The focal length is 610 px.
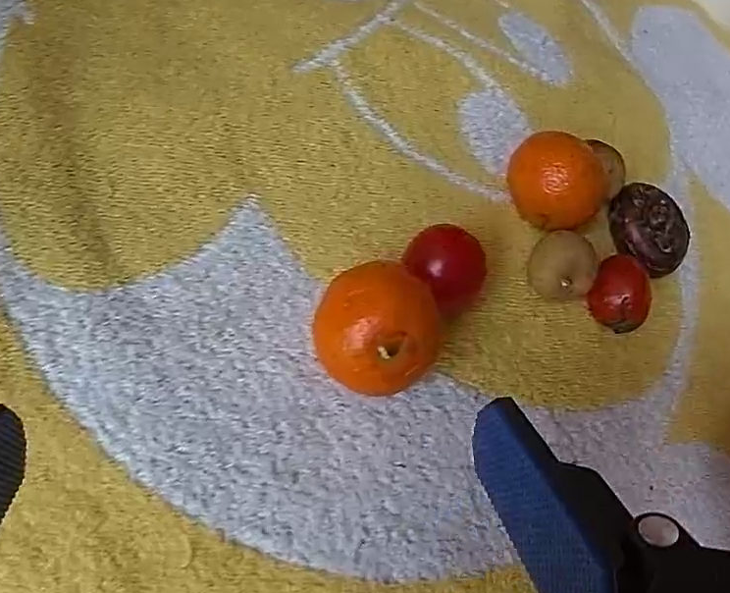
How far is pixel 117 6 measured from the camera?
207 mm

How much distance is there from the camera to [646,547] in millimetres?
77

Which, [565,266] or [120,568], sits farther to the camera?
[565,266]

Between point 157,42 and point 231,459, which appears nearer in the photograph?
point 231,459

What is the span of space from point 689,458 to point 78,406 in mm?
239

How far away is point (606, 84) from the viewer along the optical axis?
28.0 centimetres

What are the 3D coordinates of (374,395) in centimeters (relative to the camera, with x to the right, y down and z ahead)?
(0.3, 3.0, 18.1)

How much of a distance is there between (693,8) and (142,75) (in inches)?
15.17

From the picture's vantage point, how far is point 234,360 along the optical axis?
185 mm

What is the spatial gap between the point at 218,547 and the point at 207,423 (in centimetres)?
3.8

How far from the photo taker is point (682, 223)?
23.9cm

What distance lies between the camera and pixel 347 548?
17.7cm

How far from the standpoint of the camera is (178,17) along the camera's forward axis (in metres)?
0.21

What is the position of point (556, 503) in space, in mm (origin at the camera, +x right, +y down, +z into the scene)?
(31, 33, 89)

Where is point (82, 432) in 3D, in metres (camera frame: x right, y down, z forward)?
(-0.082, 0.042, 0.162)

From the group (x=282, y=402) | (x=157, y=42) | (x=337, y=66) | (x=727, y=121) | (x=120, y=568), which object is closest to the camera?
(x=120, y=568)

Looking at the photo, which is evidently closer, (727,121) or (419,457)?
(419,457)

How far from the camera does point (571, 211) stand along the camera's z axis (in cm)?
21.7

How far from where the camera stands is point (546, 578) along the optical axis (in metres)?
0.09

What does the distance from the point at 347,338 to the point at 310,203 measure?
62mm

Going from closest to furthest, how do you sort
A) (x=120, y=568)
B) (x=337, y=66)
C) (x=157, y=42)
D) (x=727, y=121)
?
(x=120, y=568) → (x=157, y=42) → (x=337, y=66) → (x=727, y=121)

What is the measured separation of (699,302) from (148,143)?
251mm

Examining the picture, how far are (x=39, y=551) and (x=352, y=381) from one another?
106 mm
